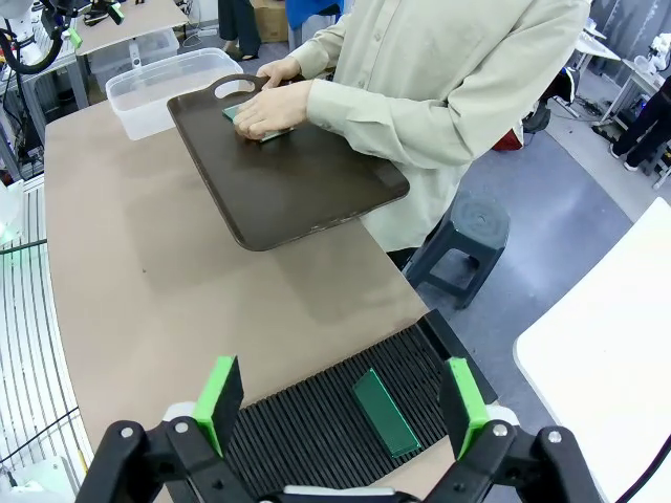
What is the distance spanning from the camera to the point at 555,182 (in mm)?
2457

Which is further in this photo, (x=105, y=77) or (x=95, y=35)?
(x=105, y=77)

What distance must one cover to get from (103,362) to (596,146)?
13.345ft

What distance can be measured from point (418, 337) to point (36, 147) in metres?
2.191

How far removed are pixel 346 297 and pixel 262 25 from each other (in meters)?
2.859

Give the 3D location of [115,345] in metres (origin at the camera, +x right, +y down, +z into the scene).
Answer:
(-0.352, 0.133, 0.517)

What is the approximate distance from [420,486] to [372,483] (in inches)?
2.86

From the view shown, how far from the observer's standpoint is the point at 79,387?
46.7 centimetres

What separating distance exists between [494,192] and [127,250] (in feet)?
7.200

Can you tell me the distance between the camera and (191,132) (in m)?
0.590

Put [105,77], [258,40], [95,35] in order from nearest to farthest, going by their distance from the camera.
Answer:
[95,35]
[105,77]
[258,40]

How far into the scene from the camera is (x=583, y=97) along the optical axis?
3.565m

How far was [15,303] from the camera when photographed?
0.632 meters

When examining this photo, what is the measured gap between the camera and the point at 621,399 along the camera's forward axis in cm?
58.0

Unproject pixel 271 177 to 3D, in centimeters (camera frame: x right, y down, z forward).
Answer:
(-9.8, -12.7, 54.8)

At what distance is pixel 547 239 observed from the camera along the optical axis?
2.099 metres

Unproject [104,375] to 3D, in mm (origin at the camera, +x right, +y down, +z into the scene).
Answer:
(-360, 177, 487)

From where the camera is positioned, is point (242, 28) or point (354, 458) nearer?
point (354, 458)

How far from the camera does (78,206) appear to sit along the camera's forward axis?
25.39 inches

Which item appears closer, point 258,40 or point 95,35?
point 95,35

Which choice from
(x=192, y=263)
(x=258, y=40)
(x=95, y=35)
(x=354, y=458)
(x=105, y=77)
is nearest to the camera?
(x=354, y=458)

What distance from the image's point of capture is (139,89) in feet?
2.629

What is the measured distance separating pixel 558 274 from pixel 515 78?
1.877 meters
